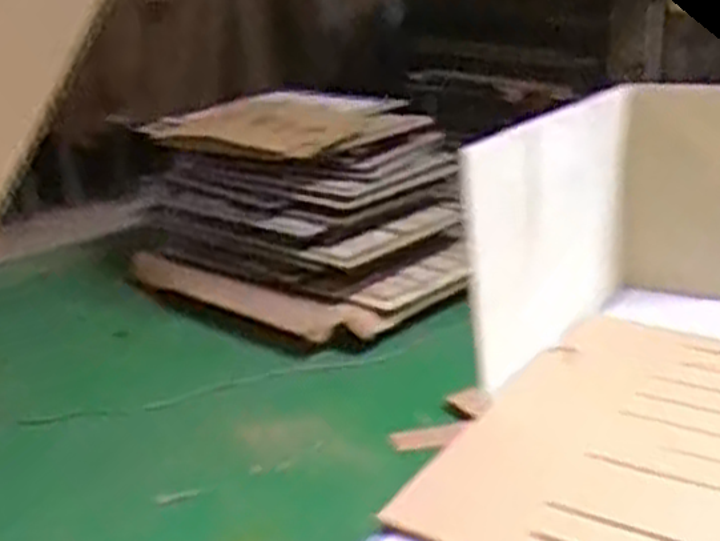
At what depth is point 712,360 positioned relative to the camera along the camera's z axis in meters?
1.642

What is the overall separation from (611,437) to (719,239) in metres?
0.624

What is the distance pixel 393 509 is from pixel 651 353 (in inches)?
24.34

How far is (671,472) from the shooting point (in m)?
1.335

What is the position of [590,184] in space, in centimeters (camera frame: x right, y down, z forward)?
(38.9, -14.5, 174.4)

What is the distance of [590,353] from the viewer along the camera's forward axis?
1.650 meters

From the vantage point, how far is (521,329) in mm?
1650

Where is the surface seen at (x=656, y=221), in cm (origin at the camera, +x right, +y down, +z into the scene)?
(54.0, -8.8, 187.9)

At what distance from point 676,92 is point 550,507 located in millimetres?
862

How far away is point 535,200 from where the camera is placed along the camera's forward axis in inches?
63.15

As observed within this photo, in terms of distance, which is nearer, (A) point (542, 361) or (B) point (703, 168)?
(A) point (542, 361)

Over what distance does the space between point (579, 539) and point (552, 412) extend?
0.778 ft

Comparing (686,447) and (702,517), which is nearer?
(702,517)

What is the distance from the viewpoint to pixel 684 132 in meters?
1.811

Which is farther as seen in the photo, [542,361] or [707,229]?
[707,229]

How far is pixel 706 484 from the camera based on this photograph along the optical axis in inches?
51.80

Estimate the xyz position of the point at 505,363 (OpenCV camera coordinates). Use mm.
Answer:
(223, 142, 1584)

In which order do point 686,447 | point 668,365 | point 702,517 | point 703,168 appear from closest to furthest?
point 702,517 < point 686,447 < point 668,365 < point 703,168

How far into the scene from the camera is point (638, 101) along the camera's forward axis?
71.32 inches

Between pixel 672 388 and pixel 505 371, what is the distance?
24.6cm

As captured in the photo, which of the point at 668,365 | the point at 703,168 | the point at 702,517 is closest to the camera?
the point at 702,517

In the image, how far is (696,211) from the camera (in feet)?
6.090

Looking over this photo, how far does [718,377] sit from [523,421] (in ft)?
1.217
